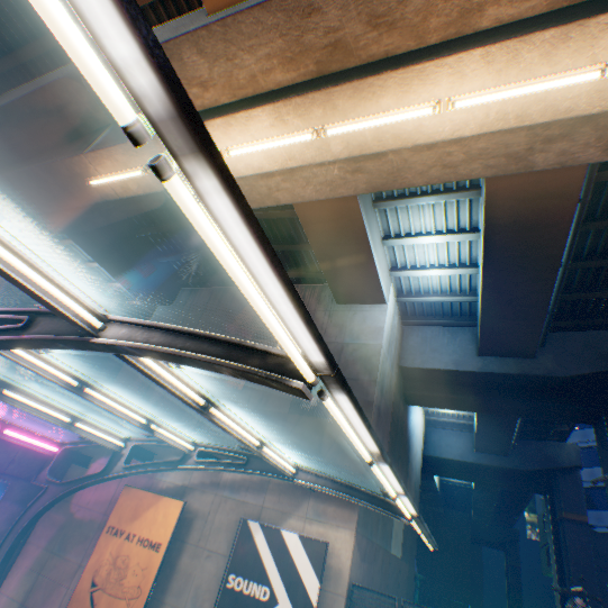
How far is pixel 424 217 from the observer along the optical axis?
1250cm

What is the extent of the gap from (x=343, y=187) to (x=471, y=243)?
6157 millimetres

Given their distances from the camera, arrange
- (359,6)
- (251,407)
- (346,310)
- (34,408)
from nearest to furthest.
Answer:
(359,6) → (34,408) → (251,407) → (346,310)

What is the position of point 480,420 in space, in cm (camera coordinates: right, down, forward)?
(1040, 690, 2119)

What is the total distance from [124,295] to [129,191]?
13678mm

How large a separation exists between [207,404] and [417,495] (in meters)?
20.9

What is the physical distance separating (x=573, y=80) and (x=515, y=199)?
12.8 feet

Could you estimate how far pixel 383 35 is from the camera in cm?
653

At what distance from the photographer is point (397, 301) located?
16023 mm

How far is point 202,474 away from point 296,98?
38.9ft

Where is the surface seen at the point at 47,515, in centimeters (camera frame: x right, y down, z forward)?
(-976, 805, 1364)

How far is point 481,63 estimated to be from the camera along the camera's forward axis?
19.7 feet

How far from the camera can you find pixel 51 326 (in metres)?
5.16

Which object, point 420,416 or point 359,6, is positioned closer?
point 359,6

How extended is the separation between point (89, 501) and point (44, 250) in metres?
12.4

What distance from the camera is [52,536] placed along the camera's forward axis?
13.0 meters

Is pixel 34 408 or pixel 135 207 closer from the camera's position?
pixel 34 408

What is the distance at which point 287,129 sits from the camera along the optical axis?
7.80 metres

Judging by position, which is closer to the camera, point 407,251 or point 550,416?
point 407,251

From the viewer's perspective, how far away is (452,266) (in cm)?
1380

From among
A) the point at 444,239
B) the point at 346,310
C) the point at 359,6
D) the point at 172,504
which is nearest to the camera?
the point at 359,6

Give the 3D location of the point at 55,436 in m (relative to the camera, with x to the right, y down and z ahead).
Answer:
(-9.83, 5.25, 14.19)

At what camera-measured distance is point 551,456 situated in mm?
23821
